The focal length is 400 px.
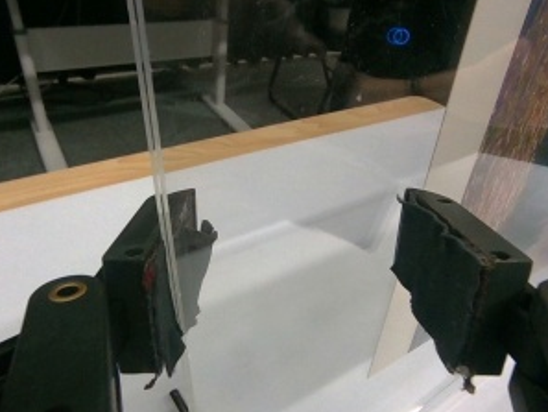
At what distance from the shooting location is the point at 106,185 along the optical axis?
0.35m

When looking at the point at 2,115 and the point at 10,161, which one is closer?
the point at 10,161

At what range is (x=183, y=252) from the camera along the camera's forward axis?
0.08 m

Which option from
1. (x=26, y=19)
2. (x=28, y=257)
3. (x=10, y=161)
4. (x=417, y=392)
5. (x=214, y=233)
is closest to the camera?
(x=214, y=233)

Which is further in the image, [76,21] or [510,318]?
[76,21]

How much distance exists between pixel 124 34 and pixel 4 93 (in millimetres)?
661

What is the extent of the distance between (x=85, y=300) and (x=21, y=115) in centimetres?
196.5

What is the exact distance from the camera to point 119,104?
6.126ft

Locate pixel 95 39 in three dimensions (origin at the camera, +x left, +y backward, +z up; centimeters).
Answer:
(70.6, -154.6, 65.5)

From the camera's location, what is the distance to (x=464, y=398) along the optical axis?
0.22m

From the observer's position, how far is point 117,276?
2.71 inches

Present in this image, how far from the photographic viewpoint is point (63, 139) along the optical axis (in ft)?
5.13

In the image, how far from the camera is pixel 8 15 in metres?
1.28

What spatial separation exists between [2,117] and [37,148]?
0.33 metres

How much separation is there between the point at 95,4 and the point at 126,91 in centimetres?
41.7

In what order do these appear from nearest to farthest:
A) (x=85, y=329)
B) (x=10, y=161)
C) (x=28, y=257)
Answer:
(x=85, y=329)
(x=28, y=257)
(x=10, y=161)

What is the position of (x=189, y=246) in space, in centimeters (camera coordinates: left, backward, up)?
(1.7, -8.1, -0.8)

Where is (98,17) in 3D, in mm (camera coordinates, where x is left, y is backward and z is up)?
(753, -1683, 808)

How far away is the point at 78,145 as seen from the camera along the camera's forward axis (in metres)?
1.55

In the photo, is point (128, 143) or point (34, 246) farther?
point (128, 143)

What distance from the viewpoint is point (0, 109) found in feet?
5.53

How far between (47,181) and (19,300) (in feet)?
0.48

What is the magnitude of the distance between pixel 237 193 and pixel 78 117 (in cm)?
187.4
